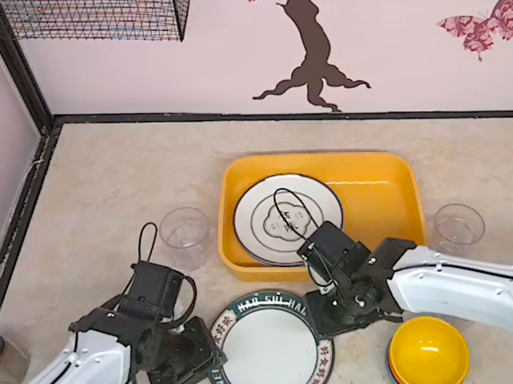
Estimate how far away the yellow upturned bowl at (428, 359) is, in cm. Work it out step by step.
Endpoints: (387, 359), (470, 359)
Physical size ≈ 12.0 cm
Size in pixels = 470 − 387 = 83 px
Focal length ≈ 570 px
Distance = focal length × physical size ÷ size in pixels = 570 × 12.0 ÷ 83 = 82.4 cm
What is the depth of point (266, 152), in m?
1.18
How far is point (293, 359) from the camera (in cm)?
89.0
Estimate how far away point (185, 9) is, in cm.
95.2
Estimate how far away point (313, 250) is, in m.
0.74
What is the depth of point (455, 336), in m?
0.85
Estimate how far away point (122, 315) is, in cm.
65.6
